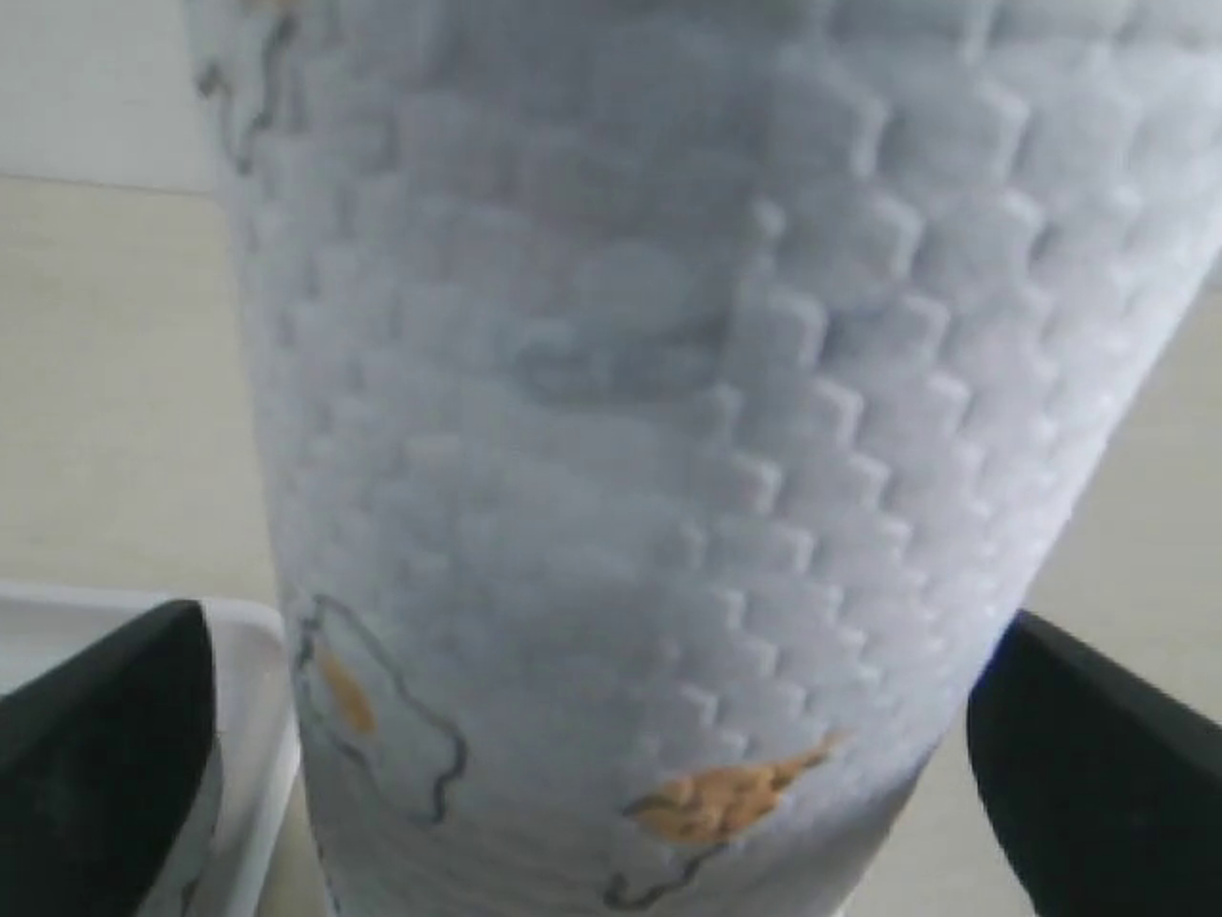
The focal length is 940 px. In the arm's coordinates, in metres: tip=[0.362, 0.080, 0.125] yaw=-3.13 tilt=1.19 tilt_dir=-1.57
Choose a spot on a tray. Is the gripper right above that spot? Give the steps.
Tray: at (48, 621)
Going straight down, the gripper lands: below the picture
Offset right in the picture ≈ -0.156 m
Offset up in the picture ≈ 0.100 m
Picture right, in the arm's axes = (cos(yaw), sin(yaw)) = (cos(-3.13), sin(-3.13)) = (-1.000, -0.012)
Picture up, in the arm's axes = (-sin(yaw), cos(yaw)) = (0.012, -1.000)
Move = offset right × picture right + offset up × picture up = -0.156 × (-1.000, -0.012) + 0.100 × (0.012, -1.000) = (0.157, -0.098) m
Goal = tip + move = (0.362, 0.080) + (0.157, -0.098) = (0.519, -0.018) m
Distance to move = √(0.157² + (-0.098)²) = 0.185 m
Lined up (within 0.02 m)? 0.185 ≥ 0.02, so no
